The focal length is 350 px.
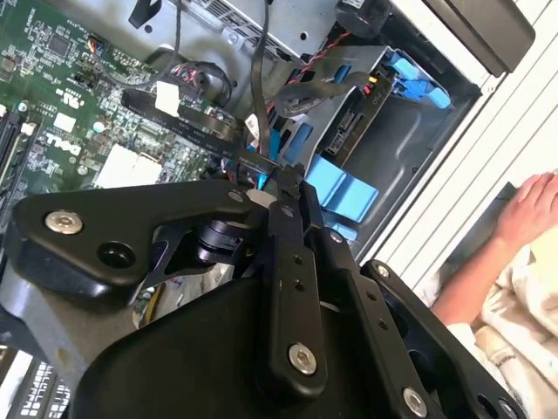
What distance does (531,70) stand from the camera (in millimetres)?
417

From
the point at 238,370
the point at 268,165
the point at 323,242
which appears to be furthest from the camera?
the point at 268,165

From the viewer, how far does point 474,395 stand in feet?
0.26

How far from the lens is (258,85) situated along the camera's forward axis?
227mm

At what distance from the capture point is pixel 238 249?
4.45 inches

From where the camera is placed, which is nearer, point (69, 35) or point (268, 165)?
point (268, 165)

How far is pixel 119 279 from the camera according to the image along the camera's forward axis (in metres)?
0.07

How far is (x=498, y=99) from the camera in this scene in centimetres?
42.0

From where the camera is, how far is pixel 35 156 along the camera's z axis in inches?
11.13

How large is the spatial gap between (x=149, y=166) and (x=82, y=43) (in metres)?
0.11

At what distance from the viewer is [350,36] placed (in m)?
0.24

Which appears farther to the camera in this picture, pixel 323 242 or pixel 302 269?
pixel 323 242

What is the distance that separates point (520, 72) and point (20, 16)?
0.51 meters

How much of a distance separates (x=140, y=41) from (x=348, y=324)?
28.9 centimetres

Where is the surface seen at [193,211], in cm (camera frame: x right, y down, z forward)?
(-2.3, 0.1, 9.4)

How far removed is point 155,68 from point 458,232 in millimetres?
449

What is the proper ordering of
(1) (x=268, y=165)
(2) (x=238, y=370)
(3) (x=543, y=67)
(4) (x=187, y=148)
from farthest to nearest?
(3) (x=543, y=67)
(4) (x=187, y=148)
(1) (x=268, y=165)
(2) (x=238, y=370)

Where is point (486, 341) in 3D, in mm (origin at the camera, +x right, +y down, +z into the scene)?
(454, 289, 743)

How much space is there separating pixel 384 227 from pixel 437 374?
0.15 metres

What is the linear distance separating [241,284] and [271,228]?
2.6 centimetres

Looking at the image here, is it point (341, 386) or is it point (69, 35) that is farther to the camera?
point (69, 35)

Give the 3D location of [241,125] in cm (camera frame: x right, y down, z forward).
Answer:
(-3.5, -7.8, 32.2)

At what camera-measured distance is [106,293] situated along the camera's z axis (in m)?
0.07
